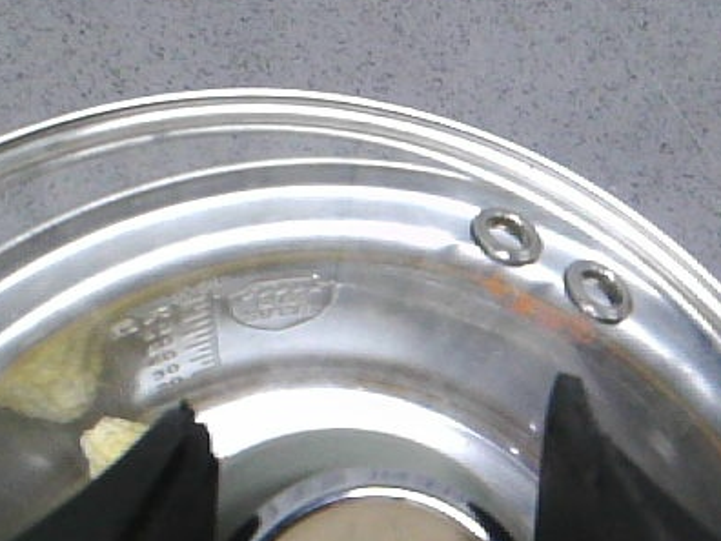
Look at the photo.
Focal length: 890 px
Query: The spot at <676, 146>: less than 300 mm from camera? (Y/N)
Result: N.
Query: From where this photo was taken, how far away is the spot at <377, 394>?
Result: Around 169 mm.
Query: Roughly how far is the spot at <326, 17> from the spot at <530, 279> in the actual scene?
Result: Around 287 mm.
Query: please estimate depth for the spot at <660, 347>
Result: Around 165 mm.
